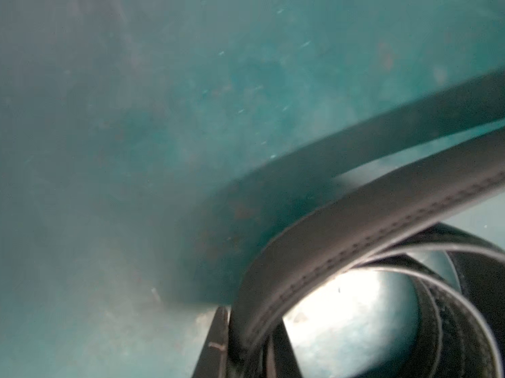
L/R offset to the long black leather belt @ 487,351 from the tips?
A: right: 10.8cm
B: left: 10.8cm
A

In the camera on the hand, the long black leather belt @ 487,351 is how much up or down from the gripper center line? Answer in cm.
Down: 1.1cm

